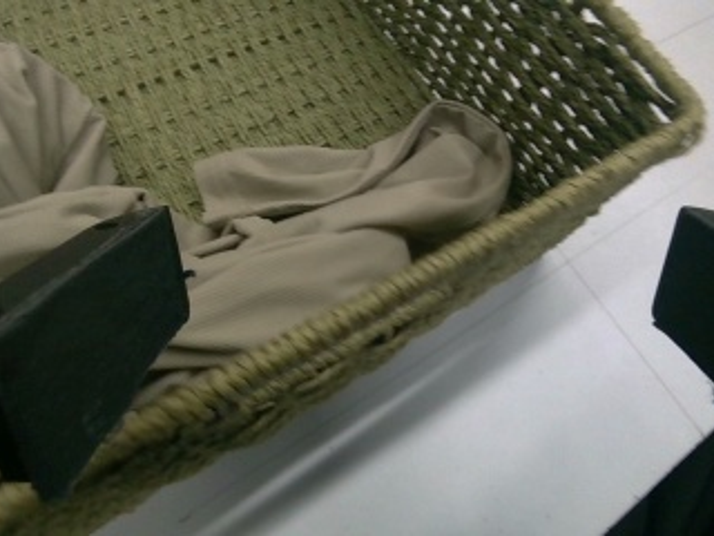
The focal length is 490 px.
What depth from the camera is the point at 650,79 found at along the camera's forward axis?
15.6 cm

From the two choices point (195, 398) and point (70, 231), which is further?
point (70, 231)

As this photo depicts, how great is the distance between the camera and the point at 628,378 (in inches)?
9.26

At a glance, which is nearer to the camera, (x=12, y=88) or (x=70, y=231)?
(x=70, y=231)

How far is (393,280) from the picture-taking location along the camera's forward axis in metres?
0.117

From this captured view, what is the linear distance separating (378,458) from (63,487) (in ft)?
0.535

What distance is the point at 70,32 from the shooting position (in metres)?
0.275

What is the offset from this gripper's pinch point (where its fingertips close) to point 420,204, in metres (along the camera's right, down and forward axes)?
(0.015, -0.021, 0.084)

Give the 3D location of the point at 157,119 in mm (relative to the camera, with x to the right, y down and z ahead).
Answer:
(-104, -78, 259)

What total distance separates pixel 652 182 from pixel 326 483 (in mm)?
253

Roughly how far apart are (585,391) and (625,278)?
7.1 cm

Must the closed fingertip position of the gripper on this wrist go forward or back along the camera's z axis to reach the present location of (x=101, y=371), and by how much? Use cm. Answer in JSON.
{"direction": "back", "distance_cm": 3.6}

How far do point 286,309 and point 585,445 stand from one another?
0.523 ft

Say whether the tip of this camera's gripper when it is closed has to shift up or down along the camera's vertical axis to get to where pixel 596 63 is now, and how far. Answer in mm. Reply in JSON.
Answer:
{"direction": "up", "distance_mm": 70}

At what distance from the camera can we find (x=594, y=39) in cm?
16.7

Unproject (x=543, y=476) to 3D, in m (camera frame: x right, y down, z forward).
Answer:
(0.084, 0.095, 0.214)

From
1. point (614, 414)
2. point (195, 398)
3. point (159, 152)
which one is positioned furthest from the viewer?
point (159, 152)

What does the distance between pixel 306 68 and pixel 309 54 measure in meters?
0.010

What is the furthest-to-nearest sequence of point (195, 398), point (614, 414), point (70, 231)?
point (614, 414) > point (70, 231) > point (195, 398)

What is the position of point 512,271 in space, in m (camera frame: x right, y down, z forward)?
(0.074, 0.002, 0.228)

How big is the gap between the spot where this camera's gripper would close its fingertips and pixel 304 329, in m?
0.029

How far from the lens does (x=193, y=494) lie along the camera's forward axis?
0.200 m

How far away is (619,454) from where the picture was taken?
22.1cm

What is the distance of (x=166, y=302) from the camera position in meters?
0.088

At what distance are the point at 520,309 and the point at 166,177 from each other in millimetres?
191

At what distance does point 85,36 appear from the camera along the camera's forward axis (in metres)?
0.275

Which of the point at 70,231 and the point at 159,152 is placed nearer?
the point at 70,231
